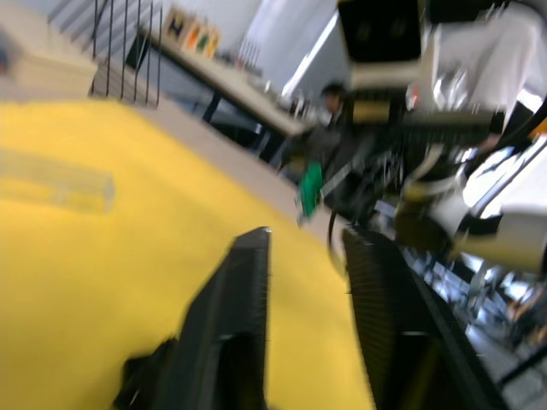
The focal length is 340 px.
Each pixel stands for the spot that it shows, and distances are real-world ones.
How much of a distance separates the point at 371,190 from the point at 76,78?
1.565 feet

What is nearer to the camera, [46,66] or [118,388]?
[118,388]

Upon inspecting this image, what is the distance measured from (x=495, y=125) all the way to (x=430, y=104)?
34 mm

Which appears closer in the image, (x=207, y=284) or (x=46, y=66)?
(x=207, y=284)

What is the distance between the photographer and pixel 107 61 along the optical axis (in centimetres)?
67.5

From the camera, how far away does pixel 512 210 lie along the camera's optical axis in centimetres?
34.5

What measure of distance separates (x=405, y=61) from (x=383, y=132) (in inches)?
1.69

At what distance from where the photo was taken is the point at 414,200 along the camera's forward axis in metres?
0.338

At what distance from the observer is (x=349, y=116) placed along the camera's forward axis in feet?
0.615

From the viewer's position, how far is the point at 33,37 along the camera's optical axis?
0.435 m

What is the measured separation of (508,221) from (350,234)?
32.5 cm

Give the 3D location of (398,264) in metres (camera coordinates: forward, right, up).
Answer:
(0.076, 0.028, -0.014)

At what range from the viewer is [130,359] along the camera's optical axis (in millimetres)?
212

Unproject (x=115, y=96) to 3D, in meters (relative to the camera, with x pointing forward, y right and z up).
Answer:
(0.570, -0.267, 0.179)

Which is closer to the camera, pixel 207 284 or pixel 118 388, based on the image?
pixel 207 284

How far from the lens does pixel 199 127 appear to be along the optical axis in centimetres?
71.0

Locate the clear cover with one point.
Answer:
[53, 178]

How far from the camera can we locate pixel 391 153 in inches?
7.49
